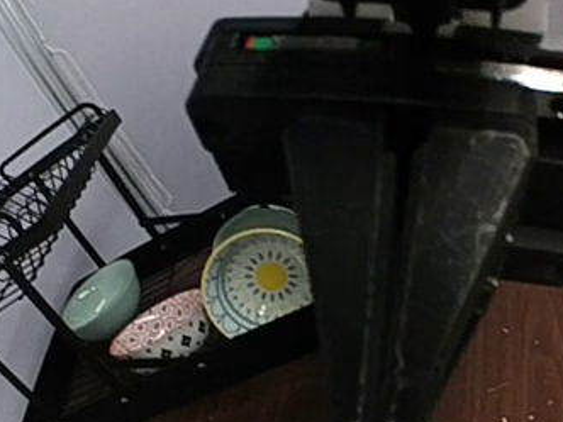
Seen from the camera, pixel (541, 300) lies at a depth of 440 millimetres.
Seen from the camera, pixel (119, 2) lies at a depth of 753 millimetres.
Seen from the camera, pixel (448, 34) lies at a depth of 112 millimetres.
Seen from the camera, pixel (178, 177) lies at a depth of 921 millimetres.
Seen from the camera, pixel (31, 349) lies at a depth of 693 millimetres.
